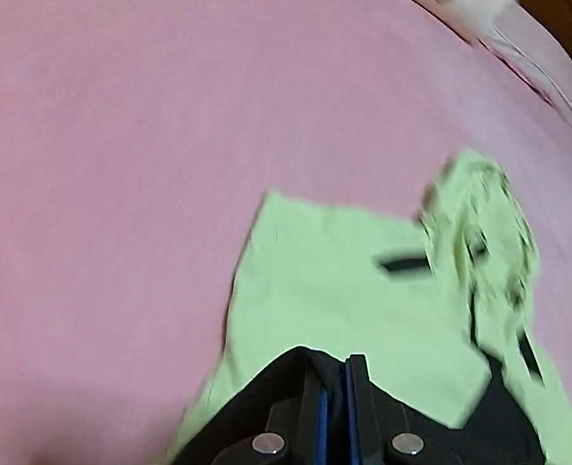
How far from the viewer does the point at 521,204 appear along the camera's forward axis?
65.0cm

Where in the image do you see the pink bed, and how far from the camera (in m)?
(44,156), 0.295 m

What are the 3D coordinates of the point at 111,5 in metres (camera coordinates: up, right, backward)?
(0.303, -0.237, -0.417)

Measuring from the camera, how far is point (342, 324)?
334 mm

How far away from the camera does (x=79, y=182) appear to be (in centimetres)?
30.0

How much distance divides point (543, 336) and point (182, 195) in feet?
1.826

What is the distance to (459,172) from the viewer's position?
0.491 meters

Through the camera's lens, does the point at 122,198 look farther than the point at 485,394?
No

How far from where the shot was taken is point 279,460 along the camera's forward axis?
0.215ft

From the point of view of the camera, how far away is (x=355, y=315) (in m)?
0.345

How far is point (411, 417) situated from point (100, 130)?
0.359 meters

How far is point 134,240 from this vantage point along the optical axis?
29.7 cm

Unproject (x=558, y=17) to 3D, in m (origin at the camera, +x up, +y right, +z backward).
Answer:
(0.923, 1.065, -1.122)

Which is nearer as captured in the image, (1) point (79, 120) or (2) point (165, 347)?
(2) point (165, 347)

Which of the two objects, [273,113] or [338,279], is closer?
[338,279]

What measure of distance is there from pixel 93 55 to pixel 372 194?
0.370 metres

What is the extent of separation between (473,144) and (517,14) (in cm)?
95.6

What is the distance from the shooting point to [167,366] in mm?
260
